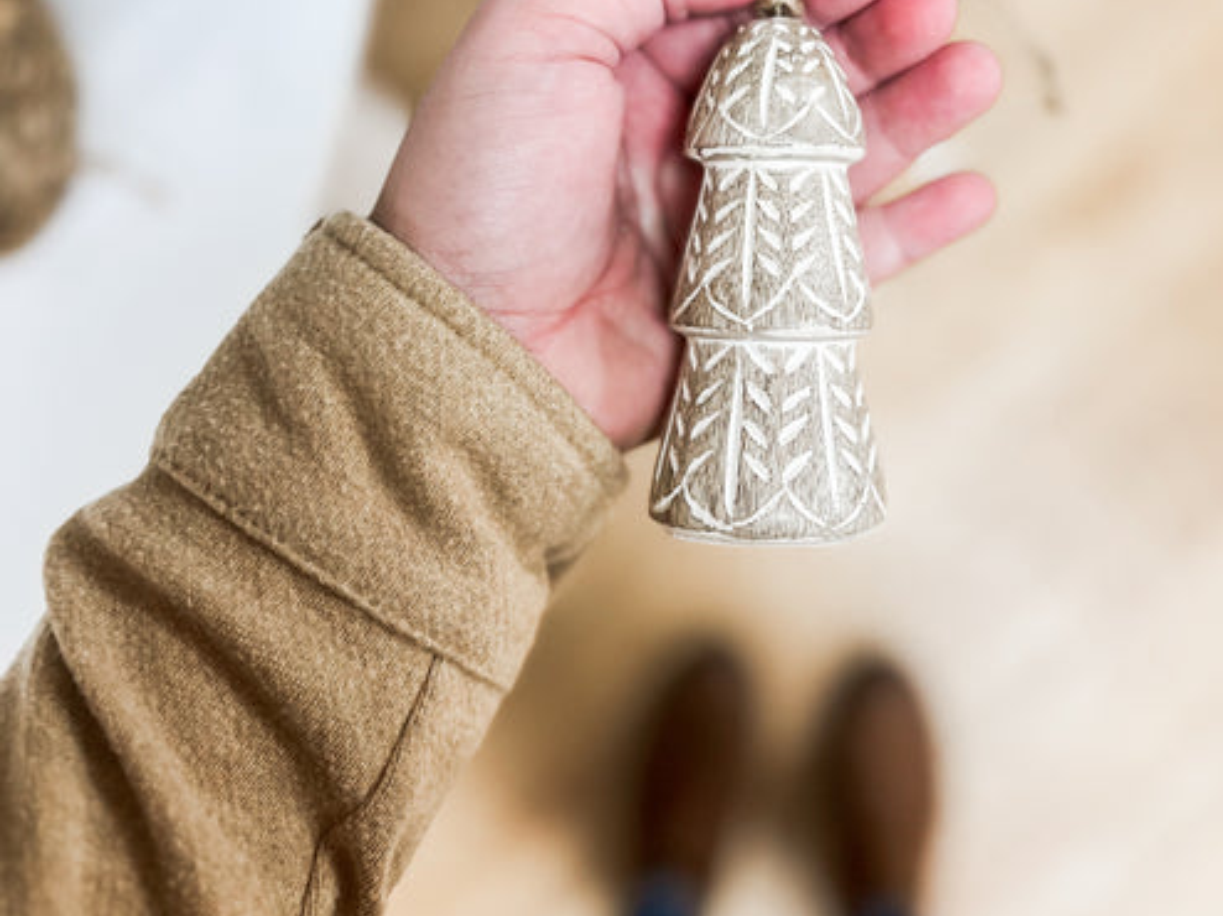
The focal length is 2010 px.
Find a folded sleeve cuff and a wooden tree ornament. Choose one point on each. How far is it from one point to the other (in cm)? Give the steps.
Folded sleeve cuff: pixel (392, 446), depth ≈ 38.4 cm
Wooden tree ornament: pixel (776, 280), depth ≈ 38.4 cm
Difference in the image plane ≈ 8.0 cm
Depth difference = 38.4 − 38.4 = 0.0 cm
Total distance = √(difference in the image plane² + depth difference²) = √(8.0² + 0.0²) = 8.0 cm
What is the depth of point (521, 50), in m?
0.412
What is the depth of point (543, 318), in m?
0.436
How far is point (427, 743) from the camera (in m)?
0.378
